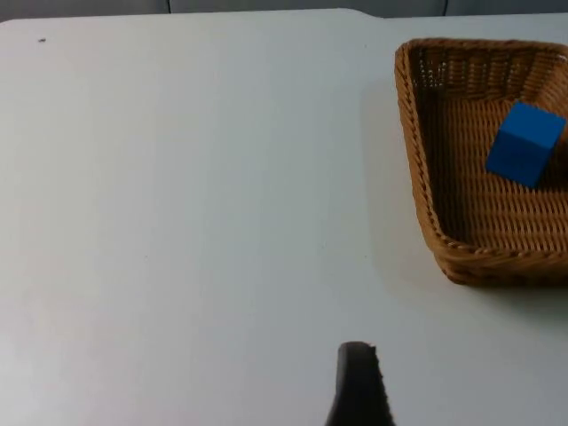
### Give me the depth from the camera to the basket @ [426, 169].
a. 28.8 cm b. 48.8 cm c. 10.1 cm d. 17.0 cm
b.

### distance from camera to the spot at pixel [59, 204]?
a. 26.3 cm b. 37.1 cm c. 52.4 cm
c.

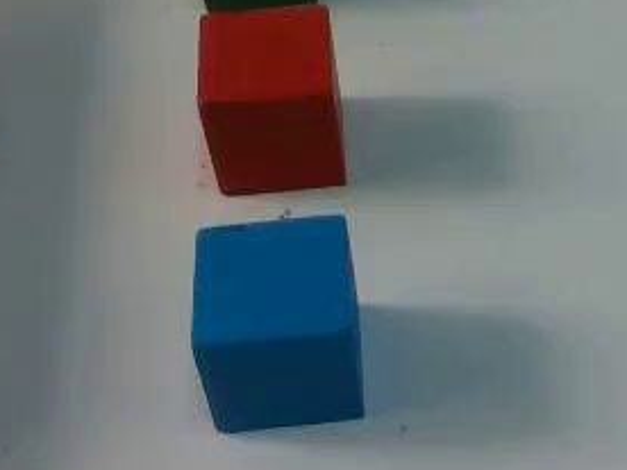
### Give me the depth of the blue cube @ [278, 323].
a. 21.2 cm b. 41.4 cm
b.

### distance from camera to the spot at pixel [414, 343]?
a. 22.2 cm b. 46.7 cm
b.

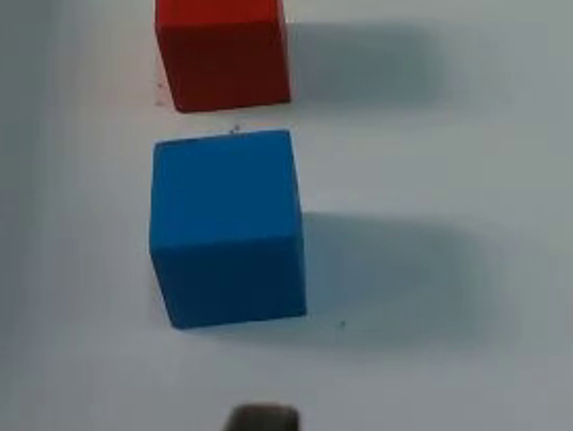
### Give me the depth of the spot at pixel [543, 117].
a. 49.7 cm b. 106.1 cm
a.

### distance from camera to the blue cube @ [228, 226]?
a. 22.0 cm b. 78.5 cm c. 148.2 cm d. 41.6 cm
d.

